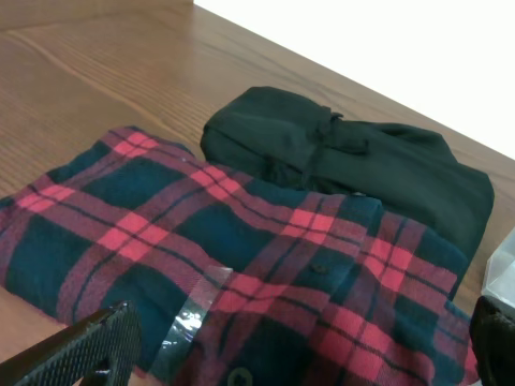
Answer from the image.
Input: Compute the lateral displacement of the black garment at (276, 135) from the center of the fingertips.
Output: 2.0 cm left
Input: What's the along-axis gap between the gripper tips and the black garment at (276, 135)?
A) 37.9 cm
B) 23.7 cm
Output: B
